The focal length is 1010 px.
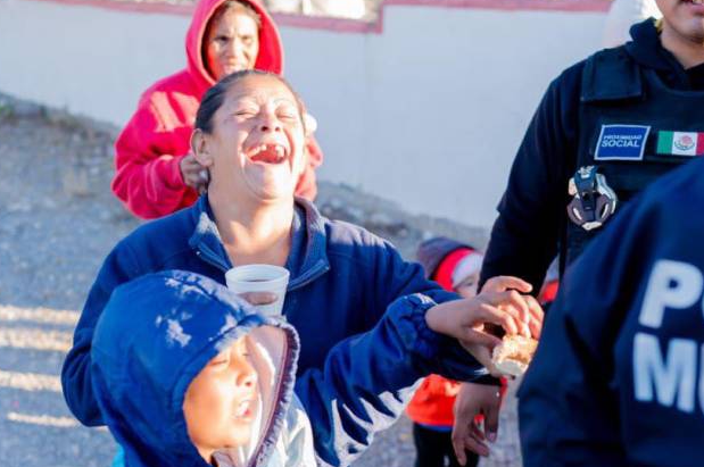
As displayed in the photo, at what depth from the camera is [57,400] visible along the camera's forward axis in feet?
15.9

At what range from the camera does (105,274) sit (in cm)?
223

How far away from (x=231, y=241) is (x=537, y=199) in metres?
0.80

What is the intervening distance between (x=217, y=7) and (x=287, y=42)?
5228mm

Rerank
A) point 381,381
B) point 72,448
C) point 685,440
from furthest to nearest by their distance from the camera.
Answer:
point 72,448
point 381,381
point 685,440

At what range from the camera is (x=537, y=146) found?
256 centimetres

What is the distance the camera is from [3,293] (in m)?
6.33

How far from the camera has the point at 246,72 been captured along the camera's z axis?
8.08 feet

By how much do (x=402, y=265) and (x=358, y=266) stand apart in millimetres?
114

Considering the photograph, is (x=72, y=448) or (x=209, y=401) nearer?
(x=209, y=401)

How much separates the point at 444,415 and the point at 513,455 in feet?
3.35

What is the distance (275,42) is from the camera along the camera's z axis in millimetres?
3824

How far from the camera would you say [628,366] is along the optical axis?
1.35 meters

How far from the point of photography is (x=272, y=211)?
231 cm

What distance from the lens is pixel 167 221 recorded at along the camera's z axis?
2.34m

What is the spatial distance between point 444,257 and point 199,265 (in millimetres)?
1490

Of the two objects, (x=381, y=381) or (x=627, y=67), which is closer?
(x=381, y=381)

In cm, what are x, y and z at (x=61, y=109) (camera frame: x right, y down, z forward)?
(-348, -149, 1196)

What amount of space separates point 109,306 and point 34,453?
2.83 meters

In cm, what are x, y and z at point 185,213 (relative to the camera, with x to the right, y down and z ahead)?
(-39, -5, 237)

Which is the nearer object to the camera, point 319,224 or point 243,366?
point 243,366

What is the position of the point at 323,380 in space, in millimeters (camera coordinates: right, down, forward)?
(-59, 301, 2073)

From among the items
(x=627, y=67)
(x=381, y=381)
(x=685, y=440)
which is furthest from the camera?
(x=627, y=67)
